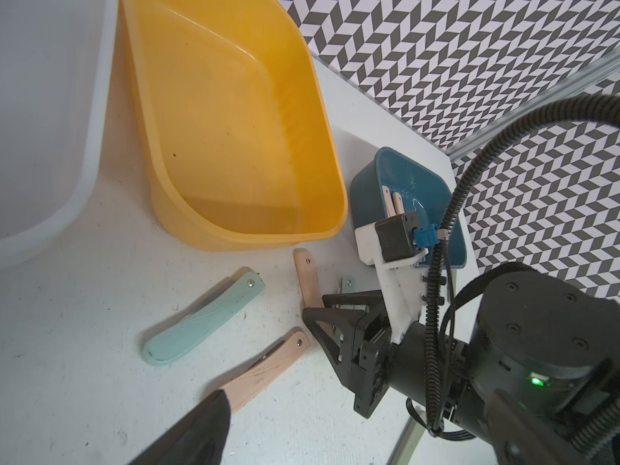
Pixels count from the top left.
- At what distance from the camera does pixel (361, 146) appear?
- approximately 446 millimeters
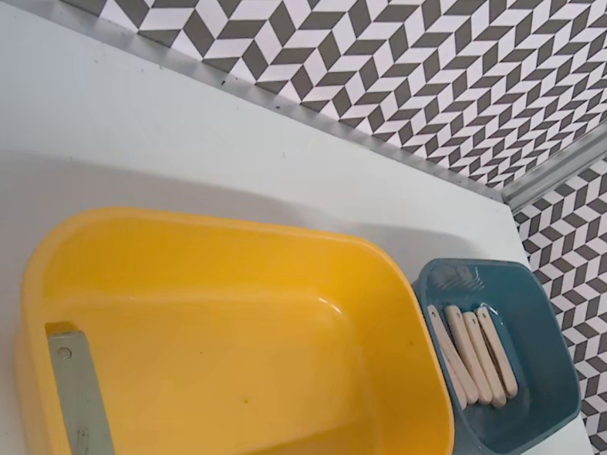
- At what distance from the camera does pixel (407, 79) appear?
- approximately 540 millimeters
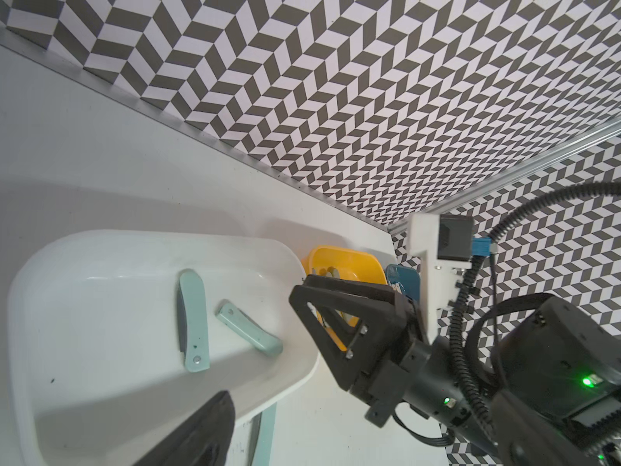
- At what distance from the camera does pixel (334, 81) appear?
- approximately 387 millimeters
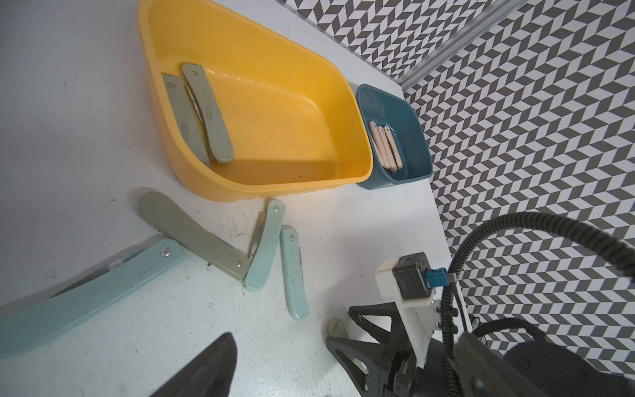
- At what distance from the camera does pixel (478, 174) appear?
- approximately 648 millimeters
